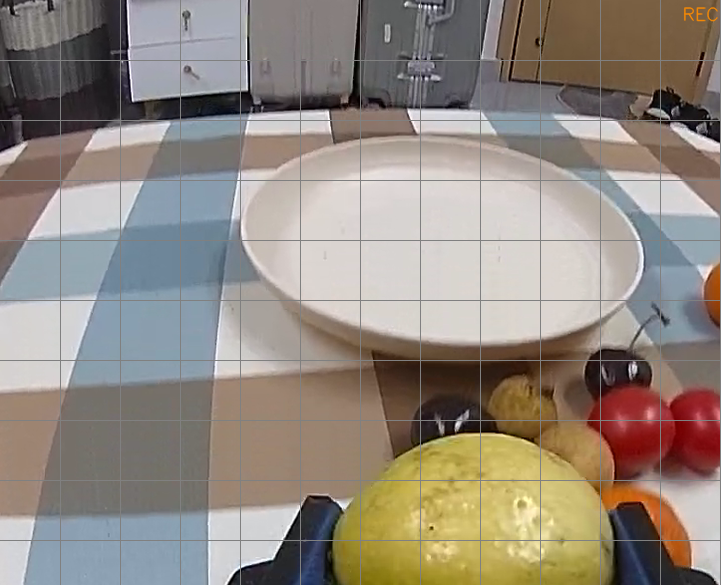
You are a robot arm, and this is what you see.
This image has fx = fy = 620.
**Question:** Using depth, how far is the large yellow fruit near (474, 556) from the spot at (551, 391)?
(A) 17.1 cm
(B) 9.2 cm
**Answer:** A

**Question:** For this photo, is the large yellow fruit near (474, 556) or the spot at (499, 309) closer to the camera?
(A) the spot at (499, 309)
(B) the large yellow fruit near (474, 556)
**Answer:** B

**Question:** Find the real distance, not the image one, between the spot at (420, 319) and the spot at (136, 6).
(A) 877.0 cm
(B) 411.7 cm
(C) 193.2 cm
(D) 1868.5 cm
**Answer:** C

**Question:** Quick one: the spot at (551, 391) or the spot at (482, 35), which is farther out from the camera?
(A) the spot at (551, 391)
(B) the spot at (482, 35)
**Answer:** B

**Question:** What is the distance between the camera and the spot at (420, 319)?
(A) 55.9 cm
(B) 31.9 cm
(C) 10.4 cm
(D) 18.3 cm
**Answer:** B

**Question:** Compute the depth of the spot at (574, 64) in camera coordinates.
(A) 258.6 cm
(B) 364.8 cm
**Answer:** A

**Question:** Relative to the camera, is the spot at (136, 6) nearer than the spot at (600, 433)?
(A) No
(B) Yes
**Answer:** A

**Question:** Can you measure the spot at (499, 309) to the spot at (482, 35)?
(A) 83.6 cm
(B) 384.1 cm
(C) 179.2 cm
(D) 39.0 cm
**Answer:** C

